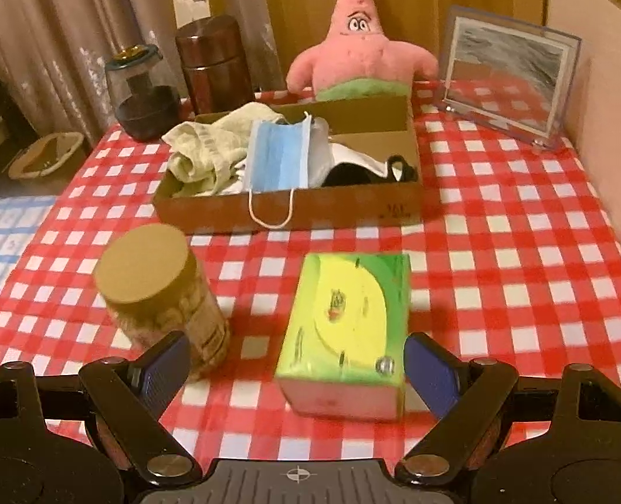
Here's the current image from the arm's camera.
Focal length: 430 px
- Point x=97, y=383 and point x=401, y=382: how much farther off is the second one?
- 223 millimetres behind.
- Looking at this photo, what's the depth of point x=347, y=7?
- Depth: 626 millimetres.
- What's the camera depth reading for point x=582, y=166?
- About 538 millimetres from the camera.
- I want to know how far point x=21, y=25 is from the camera.
- That's 1522 millimetres.
- Work out whether point x=356, y=297 or point x=330, y=200 is the more distant one.
- Point x=330, y=200 sits farther back.
